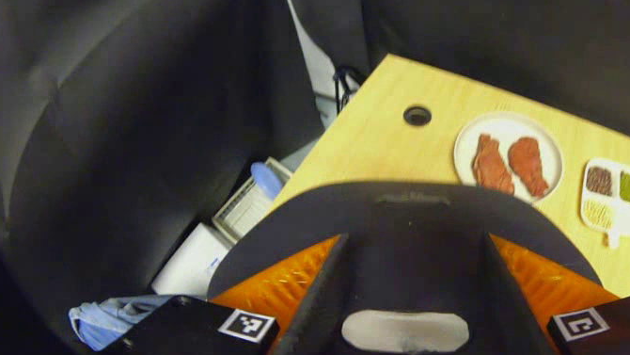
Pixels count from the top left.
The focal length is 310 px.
[request] please estimate depth for the spot at pixel (516, 174)
Measure in centimetres.
[reply] ~41.7 cm
[request] Say the depth of the spot at pixel (218, 21). Measure in centimetres.
[reply] ~67.0 cm
[request] camera to the spot at pixel (601, 309) distance pls
Measure in centimetres.
[reply] ~5.1 cm
